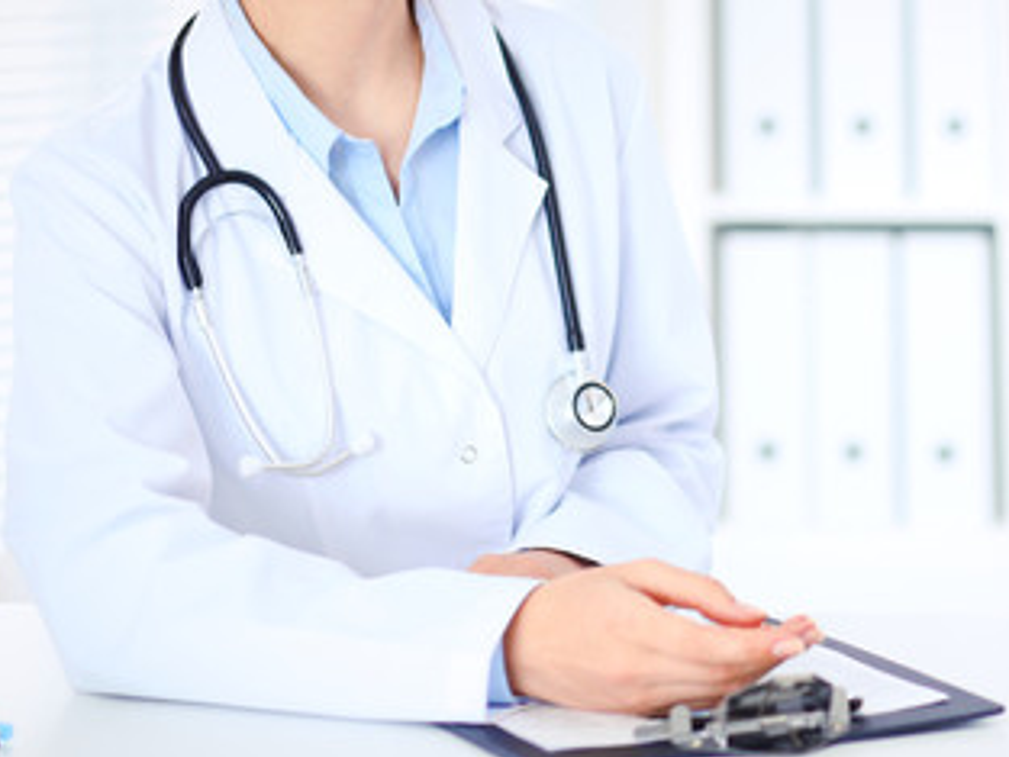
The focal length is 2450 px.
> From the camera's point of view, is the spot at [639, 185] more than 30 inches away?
Yes.
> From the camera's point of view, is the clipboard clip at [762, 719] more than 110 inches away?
No.
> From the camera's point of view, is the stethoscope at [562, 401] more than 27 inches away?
Yes.
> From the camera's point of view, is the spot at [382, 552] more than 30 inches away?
Yes.
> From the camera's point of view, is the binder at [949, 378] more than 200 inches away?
No.
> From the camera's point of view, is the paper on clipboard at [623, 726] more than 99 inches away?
No.
